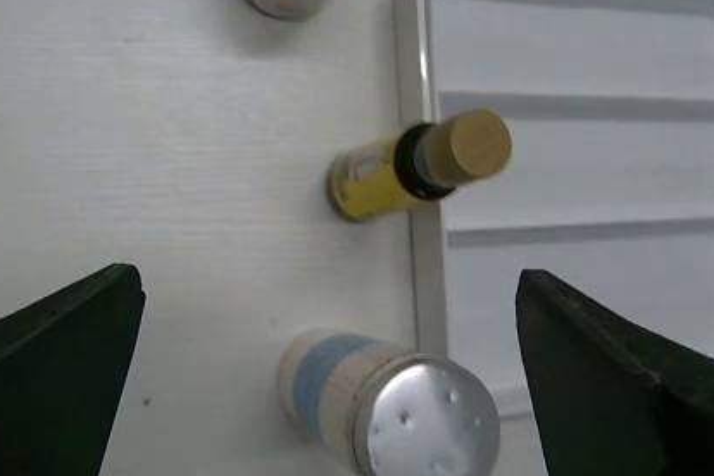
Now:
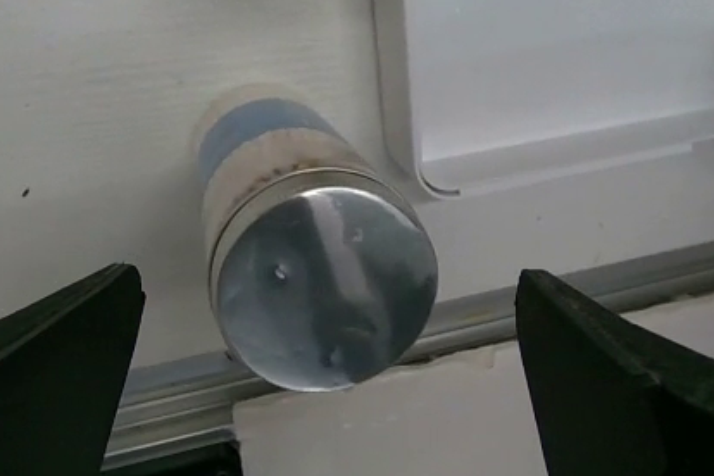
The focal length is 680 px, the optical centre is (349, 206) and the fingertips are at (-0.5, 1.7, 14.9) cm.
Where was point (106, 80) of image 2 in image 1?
[224, 318]
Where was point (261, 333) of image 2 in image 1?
[397, 455]
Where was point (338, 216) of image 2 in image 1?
[442, 383]
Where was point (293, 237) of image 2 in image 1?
[415, 394]
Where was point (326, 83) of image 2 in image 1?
[380, 331]
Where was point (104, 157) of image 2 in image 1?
[212, 377]
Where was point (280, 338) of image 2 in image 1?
[408, 459]
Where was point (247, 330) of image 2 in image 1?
[388, 453]
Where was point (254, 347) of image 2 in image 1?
[392, 465]
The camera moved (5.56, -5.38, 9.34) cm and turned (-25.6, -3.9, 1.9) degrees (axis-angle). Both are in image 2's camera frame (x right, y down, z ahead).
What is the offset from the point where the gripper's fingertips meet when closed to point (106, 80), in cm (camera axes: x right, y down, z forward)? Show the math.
Match in image 1: (224, 318)
Lens distortion: small
Corrected for the turn = (224, 318) rotated by (25.6, 3.9, -1.9) degrees = (268, 12)
Parallax in x = 268 − 106 = 162 px
Pixels from centre = 268 − 349 = -81 px
Depth = (focal length × move right − pixels from centre × move ahead) ÷ parallax = (680 × 5.56 − (-81) × 9.34) ÷ 162 = (3780.8 − (-756.54)) ÷ 162 = 4537.34 ÷ 162 = 28.0 cm
Right of the camera = (x − centre x) × depth ÷ focal length = (106 − 349) × 28.0 ÷ 680 = -10.0 cm
Down from the camera = (y − centre y) × depth ÷ focal length = (80 − 206) × 28.0 ÷ 680 = -5.2 cm
Offset = (right, down, depth) − fingertips = (-10.0, -5.2, 28.0) − (-0.5, 1.7, 14.9) = (-9.5, -6.9, 13.1) cm
Between the fingers? no
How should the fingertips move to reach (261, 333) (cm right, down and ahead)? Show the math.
Match in image 1: (397, 455)
Lens distortion: small
Corrected for the turn = (397, 455) rotated by (25.6, 3.9, -1.9) degrees = (443, 139)
Parallax in y = 139 − 333 = -194 px
Pixels from centre = 139 − 206 = -67 px
Depth = (focal length × move down − pixels from centre × move ahead) ÷ parallax = (680 × (-5.38) − (-67) × 9.34) ÷ (-194) = (-3658.4 − (-625.78)) ÷ (-194) = -3032.62 ÷ (-194) = 15.6 cm
Right of the camera = (x − centre x) × depth ÷ focal length = (261 − 349) × 15.6 ÷ 680 = -2.0 cm
Down from the camera = (y − centre y) × depth ÷ focal length = (333 − 206) × 15.6 ÷ 680 = 2.9 cm
Offset = (right, down, depth) − fingertips = (-2.0, 2.9, 15.6) − (-0.5, 1.7, 14.9) = (-1.5, 1.2, 0.7) cm
Between the fingers? maybe
